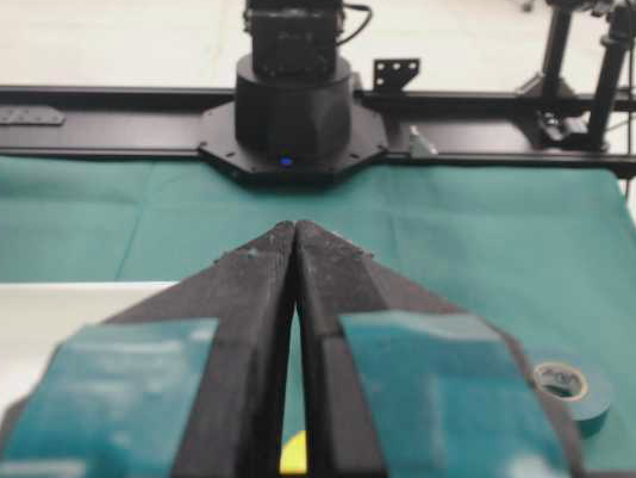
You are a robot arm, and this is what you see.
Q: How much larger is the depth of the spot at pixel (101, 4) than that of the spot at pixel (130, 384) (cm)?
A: That's about 407.2 cm.
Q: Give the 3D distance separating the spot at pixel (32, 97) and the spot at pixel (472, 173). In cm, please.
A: Around 55.0 cm, point to point.
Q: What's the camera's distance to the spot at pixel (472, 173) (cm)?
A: Estimated at 82.4 cm.
